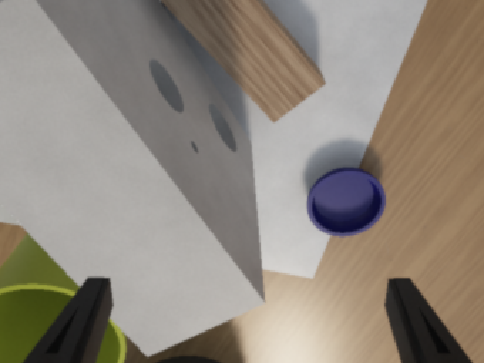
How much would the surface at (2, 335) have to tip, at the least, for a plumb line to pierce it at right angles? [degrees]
82
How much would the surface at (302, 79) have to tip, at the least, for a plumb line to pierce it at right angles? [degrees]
0
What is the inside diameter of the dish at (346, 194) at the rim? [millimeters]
46
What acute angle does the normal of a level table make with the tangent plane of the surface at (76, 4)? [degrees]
0
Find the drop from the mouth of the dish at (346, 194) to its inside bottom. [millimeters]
9
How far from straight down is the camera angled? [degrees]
32
